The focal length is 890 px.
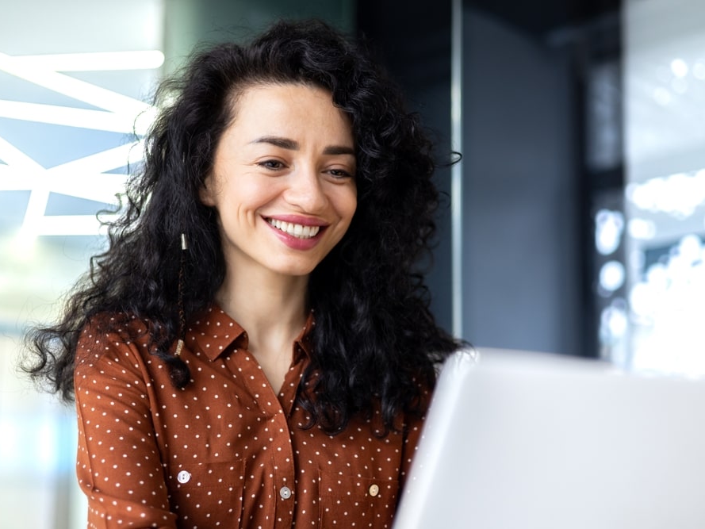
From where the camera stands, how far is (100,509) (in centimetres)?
126

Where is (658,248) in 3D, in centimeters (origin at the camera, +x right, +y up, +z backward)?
(130, 7, -375)

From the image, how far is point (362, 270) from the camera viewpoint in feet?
5.87

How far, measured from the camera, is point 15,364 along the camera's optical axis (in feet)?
8.33

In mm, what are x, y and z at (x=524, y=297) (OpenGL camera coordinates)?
(759, -147, -3905)

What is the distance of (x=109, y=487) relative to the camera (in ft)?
4.15

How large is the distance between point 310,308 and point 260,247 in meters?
0.21

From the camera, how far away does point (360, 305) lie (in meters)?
1.75

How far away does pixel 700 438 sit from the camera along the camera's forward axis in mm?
555

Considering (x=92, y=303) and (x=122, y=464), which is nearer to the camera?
(x=122, y=464)

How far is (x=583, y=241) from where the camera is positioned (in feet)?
12.9

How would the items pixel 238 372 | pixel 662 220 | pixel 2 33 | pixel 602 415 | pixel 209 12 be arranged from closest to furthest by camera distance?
pixel 602 415, pixel 238 372, pixel 2 33, pixel 209 12, pixel 662 220

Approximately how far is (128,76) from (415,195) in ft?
4.60

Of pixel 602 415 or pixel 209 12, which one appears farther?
pixel 209 12

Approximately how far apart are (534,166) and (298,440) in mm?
2735

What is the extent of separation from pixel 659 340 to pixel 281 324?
98.1 inches

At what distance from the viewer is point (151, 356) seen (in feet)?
4.86

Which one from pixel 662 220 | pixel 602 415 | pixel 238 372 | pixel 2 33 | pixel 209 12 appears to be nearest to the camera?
pixel 602 415

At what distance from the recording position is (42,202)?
2591 mm

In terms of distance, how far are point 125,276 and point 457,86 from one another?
2.54 meters

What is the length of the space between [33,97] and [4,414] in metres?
0.92

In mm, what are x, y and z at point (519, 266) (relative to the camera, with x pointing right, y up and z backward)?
(737, -7, -3921)

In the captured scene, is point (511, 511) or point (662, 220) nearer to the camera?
point (511, 511)
